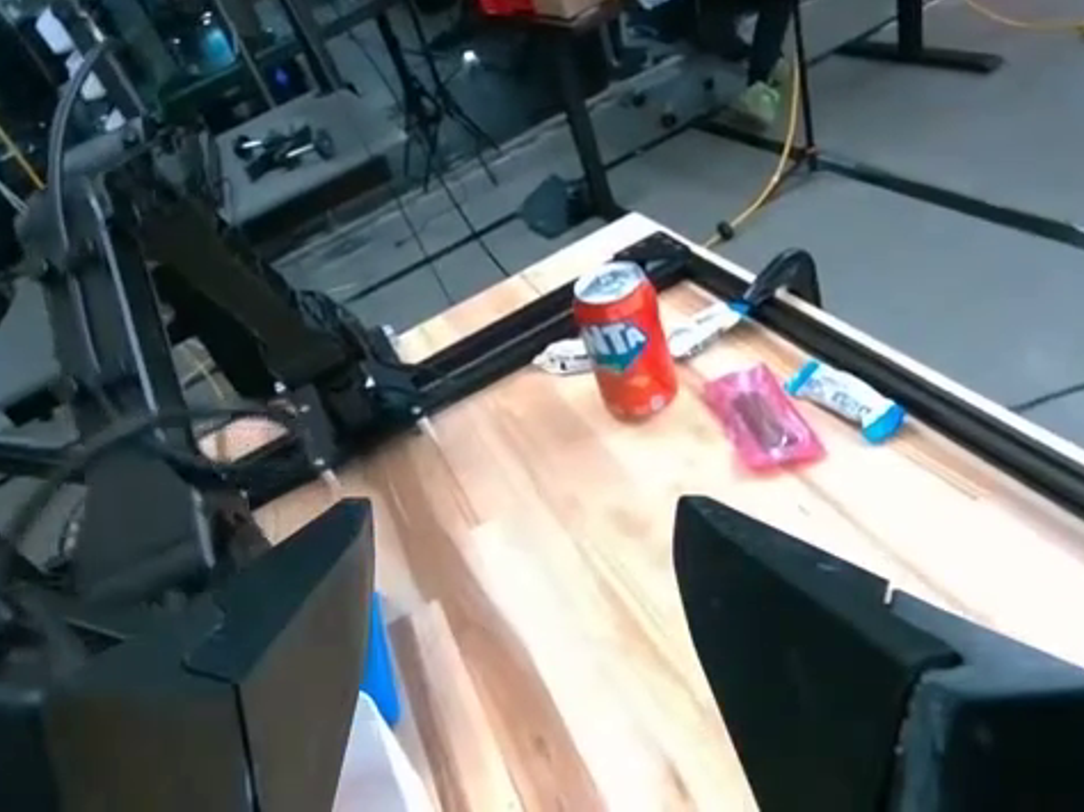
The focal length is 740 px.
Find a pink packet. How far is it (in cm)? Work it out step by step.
Location: (767, 431)
Edges: (731, 439), (792, 403)
Size in pixels = √((792 − 731)² + (439 − 403)²) = 71 px
Actual size ≈ 5.5 cm
Depth = focal length × actual size ÷ size in pixels = 740 × 5.5 ÷ 71 = 57.3 cm
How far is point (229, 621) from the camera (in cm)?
6.8
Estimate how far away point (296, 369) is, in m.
0.662
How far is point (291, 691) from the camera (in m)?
0.069
